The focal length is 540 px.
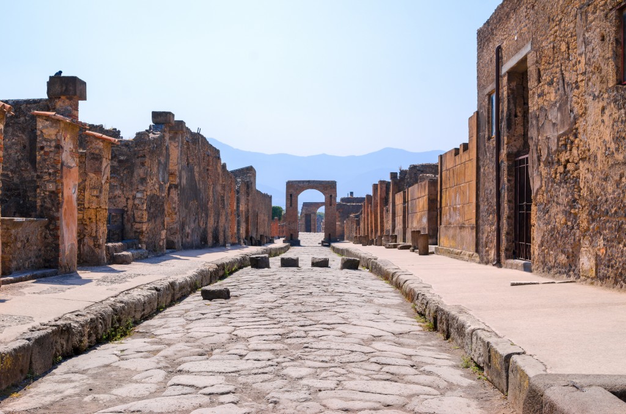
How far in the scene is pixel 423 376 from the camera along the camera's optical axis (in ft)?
11.1

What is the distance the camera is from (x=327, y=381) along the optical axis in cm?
324

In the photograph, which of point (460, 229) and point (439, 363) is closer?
point (439, 363)

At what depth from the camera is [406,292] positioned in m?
6.97

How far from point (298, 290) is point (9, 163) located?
6.12 m

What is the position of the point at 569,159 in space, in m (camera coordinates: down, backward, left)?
(-0.61, -7.00, -3.30)

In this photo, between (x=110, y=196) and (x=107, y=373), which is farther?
(x=110, y=196)

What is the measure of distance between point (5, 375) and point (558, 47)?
7337mm

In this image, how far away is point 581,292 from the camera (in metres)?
5.62

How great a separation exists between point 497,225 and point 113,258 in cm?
695

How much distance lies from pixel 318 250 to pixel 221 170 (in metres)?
7.27

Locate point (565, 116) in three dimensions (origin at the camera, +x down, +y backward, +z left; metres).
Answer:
(-1.18, -7.08, -3.28)

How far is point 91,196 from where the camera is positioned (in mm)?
8938

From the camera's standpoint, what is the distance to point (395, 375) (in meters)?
3.41

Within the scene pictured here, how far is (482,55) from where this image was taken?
1148 cm

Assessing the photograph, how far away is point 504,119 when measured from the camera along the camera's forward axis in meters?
9.79

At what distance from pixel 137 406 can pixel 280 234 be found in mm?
56124

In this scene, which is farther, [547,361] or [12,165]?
[12,165]

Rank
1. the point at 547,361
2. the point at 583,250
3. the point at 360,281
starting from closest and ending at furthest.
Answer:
the point at 547,361 → the point at 583,250 → the point at 360,281

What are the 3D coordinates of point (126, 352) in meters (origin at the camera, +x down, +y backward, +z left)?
(1.09, -4.08, 1.40)

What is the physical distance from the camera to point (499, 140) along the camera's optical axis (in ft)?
33.1

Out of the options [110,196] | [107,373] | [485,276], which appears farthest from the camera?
[110,196]

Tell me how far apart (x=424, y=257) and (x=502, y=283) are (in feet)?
19.3
